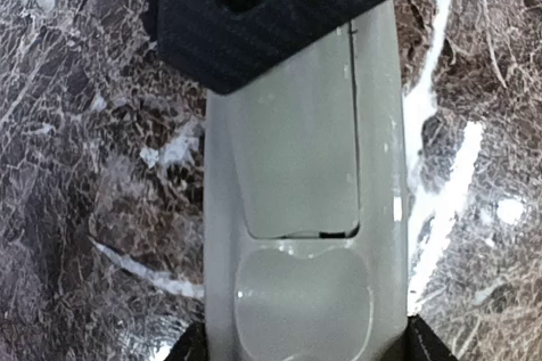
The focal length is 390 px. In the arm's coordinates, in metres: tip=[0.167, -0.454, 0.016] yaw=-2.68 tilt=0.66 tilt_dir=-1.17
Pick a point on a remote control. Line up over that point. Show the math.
Remote control: at (308, 235)
Where the gripper would land: (307, 339)
Error right in the image: about 0.000 m
Error up in the image: about 0.029 m
Image right, in the arm's axes = (cos(yaw), sin(yaw)) = (cos(-2.68), sin(-2.68)) = (-0.895, -0.445)
Image up, in the arm's axes = (-sin(yaw), cos(yaw)) = (0.445, -0.895)
Move = error right * image right + error up * image up = 0.000 * (-0.895, -0.445) + 0.029 * (0.445, -0.895) = (0.013, -0.026) m
Goal = tip + move = (0.167, -0.454) + (0.013, -0.026) = (0.180, -0.480) m
Distance to move = sqrt(0.013^2 + (-0.026)^2) = 0.029 m
Lined up already (within 0.02 m)? 0.029 >= 0.02, so no
